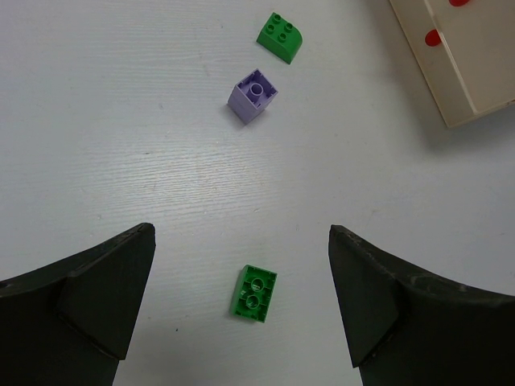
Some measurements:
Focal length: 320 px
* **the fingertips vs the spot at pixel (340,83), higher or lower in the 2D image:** Lower.
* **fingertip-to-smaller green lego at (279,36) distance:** 27.8 cm.
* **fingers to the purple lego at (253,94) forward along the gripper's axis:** 18.9 cm.
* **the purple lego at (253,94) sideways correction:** Right by 0.6 cm.
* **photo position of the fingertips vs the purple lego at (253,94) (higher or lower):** Lower.
